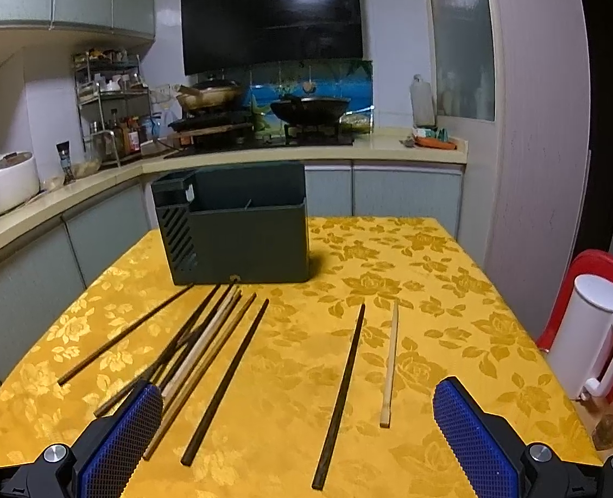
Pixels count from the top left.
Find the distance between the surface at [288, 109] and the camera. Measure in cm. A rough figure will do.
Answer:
118
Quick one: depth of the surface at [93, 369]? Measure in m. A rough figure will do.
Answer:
0.31
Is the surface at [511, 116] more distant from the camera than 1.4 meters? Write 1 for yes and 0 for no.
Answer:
0
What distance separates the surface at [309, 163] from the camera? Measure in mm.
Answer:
1093
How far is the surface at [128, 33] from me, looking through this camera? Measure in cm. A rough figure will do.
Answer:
121
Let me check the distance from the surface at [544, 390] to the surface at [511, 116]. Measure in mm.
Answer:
710
